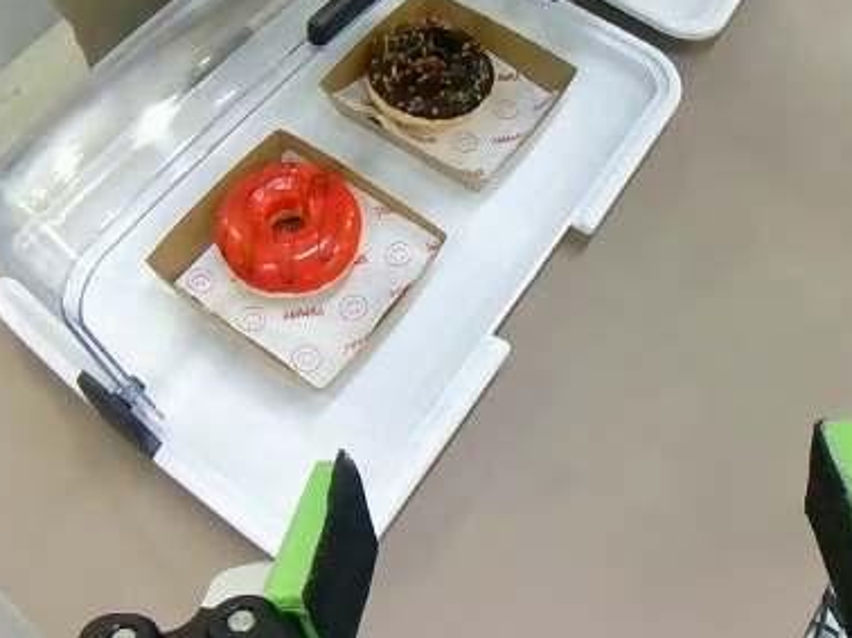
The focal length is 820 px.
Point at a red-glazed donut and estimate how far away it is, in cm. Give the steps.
Pixel: (287, 219)
Opposite edges: (217, 228), (361, 228)
Span in pixels = 361 - 217 = 144 px
True span ~ 9.0 cm
Depth = focal length * true span / span in pixels = 820 * 9.0 / 144 = 51.2 cm
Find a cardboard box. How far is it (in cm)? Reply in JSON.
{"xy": [512, 48], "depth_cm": 61.1}
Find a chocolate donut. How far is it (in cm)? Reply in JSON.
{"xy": [429, 73], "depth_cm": 57.6}
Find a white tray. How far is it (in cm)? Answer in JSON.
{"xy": [249, 431], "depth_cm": 45.2}
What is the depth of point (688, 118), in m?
0.63
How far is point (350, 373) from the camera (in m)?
0.48
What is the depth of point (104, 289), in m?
0.48
